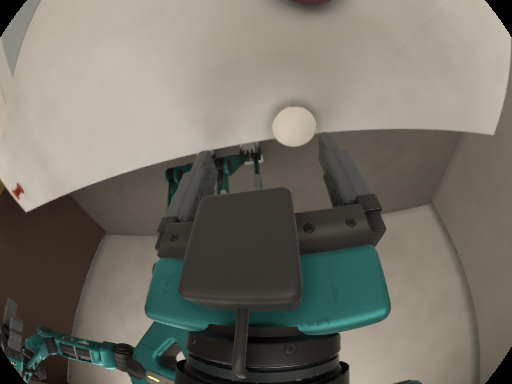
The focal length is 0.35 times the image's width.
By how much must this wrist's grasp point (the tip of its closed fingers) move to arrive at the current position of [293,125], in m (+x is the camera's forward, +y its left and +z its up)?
(-0.002, -0.026, 0.026)

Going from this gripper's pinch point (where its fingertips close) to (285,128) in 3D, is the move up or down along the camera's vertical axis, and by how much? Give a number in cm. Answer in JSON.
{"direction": "up", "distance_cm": 2.4}

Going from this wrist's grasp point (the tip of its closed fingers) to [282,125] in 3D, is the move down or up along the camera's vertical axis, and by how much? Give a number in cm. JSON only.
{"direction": "up", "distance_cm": 2.6}

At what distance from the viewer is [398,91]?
12.2 centimetres

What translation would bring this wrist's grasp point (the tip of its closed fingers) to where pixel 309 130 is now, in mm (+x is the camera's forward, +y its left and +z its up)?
(1, -42, 23)

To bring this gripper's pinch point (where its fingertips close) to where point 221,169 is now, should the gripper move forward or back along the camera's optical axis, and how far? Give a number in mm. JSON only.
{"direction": "forward", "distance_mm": 435}

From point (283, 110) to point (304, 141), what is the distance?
0.123 feet

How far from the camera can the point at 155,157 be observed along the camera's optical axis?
194 mm

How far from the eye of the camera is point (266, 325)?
0.148 ft

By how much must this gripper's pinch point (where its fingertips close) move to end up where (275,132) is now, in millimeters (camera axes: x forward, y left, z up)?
(7, -11, 22)

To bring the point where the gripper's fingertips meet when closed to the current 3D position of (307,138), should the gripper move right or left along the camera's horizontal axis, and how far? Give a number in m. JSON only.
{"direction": "right", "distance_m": 0.042}

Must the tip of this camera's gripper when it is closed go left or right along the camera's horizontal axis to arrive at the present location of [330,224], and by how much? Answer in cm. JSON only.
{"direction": "right", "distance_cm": 2.2}

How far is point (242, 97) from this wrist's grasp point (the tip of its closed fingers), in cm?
5.5

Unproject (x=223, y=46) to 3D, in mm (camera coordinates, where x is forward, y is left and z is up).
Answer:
(112, 27, 119)

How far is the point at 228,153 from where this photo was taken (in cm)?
107.4

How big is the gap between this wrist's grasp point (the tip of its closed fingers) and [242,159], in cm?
74.2

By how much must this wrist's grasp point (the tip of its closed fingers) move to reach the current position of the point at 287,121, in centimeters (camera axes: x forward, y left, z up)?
(-0.4, -2.0, 2.9)

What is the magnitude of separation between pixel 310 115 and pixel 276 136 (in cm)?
3.8

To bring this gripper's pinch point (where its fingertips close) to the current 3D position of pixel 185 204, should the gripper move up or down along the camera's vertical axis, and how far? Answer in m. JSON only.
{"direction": "down", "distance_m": 0.042}

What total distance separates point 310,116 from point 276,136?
1.48 inches
